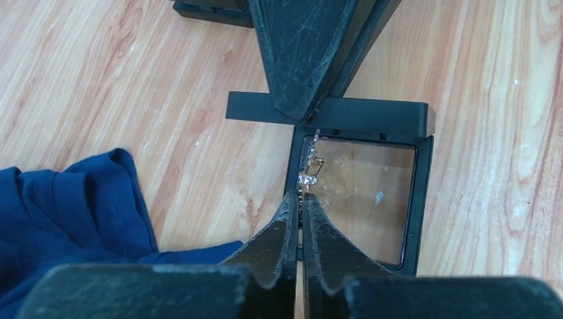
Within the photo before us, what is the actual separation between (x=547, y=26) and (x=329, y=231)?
0.170 meters

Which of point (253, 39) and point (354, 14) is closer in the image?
point (354, 14)

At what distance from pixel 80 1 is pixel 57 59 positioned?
59 mm

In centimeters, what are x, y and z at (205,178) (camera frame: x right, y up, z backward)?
(-4.6, -1.2, -22.2)

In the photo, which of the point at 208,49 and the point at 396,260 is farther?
the point at 208,49

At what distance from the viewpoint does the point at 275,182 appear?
0.668 ft

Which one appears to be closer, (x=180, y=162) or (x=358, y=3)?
(x=358, y=3)

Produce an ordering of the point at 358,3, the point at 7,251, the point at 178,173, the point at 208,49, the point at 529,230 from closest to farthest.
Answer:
the point at 358,3, the point at 529,230, the point at 7,251, the point at 178,173, the point at 208,49

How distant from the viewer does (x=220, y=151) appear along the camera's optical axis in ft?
0.733

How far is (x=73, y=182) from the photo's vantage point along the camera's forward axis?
23.2cm

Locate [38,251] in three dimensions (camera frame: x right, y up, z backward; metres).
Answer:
(-0.130, -0.049, -0.198)

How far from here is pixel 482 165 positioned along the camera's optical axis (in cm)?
16.6

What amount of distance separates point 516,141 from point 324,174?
0.097m

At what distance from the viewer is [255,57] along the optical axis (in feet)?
0.775

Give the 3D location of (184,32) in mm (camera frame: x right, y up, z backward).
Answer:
(-71, 94, -267)

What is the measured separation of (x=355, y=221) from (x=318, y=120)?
0.085 metres

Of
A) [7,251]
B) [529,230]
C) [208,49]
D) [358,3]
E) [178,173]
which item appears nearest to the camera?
[358,3]

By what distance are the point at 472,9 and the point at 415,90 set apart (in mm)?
58

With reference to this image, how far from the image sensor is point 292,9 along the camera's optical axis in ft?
0.350

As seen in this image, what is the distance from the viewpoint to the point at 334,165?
0.193 metres

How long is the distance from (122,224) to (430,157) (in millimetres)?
185

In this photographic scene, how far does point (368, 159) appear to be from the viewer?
0.188 m

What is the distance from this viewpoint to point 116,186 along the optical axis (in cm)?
23.7
